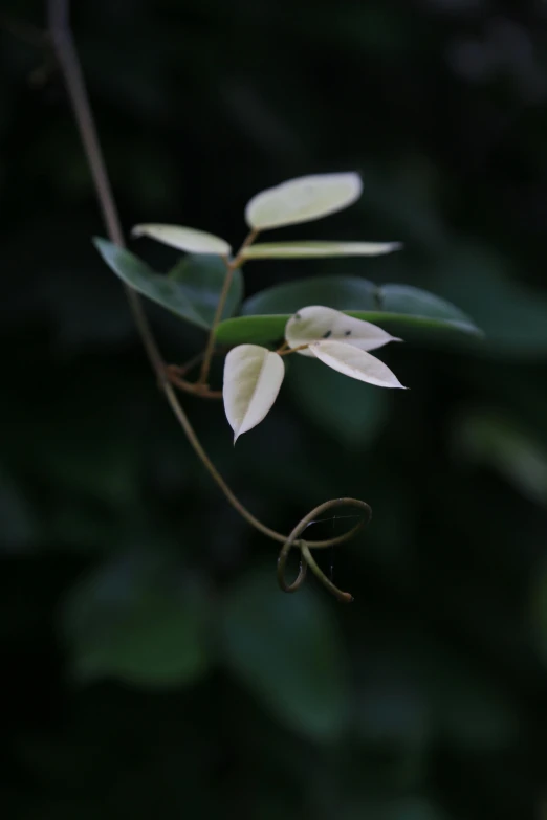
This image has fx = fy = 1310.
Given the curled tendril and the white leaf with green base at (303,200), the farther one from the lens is the white leaf with green base.
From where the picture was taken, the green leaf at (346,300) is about 389 mm away.
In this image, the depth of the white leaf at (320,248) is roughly 380 mm.
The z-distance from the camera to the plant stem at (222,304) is 373 mm.
